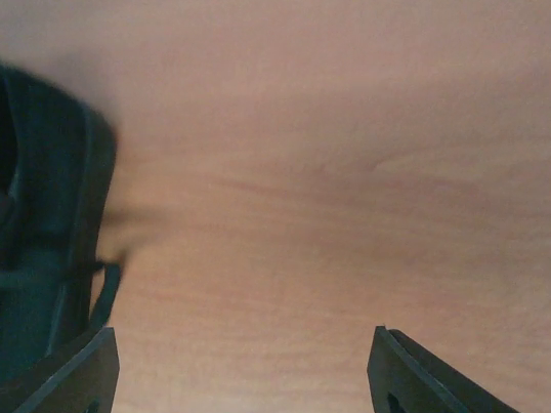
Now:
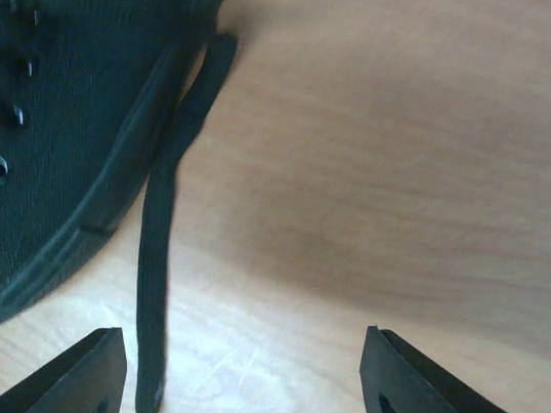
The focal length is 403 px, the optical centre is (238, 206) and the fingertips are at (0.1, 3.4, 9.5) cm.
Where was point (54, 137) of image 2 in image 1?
[18, 335]
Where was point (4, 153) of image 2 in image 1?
out of view
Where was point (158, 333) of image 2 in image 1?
out of view
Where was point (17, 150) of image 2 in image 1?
out of view
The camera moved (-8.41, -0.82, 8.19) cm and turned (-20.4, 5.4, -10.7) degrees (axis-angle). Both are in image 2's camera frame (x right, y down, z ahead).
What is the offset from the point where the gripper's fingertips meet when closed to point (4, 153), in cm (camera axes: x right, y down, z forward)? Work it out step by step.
Match in image 1: out of view, so can't triangulate
Estimated depth ≈ 11.3 cm
Right of the camera = (x − centre x) × depth / focal length = (4 − 238) × 11.3 / 403 = -6.6 cm
Down from the camera = (y − centre y) × depth / focal length = (153 − 206) × 11.3 / 403 = -1.5 cm
From the fingertips = (right, down, depth) − fingertips = (-6.6, -1.5, 11.3) − (0.1, 3.4, 9.5) = (-6.7, -4.9, 1.8) cm
Would closing now pinch that exact spot? no
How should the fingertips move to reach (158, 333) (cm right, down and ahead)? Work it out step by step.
Match in image 1: out of view, so can't triangulate
Estimated depth ≈ 15.6 cm
Right of the camera = (x − centre x) × depth / focal length = (158 − 238) × 15.6 / 403 = -3.1 cm
Down from the camera = (y − centre y) × depth / focal length = (333 − 206) × 15.6 / 403 = 4.9 cm
From the fingertips = (right, down, depth) − fingertips = (-3.1, 4.9, 15.6) − (0.1, 3.4, 9.5) = (-3.2, 1.5, 6.1) cm
Would closing now pinch that exact spot? no
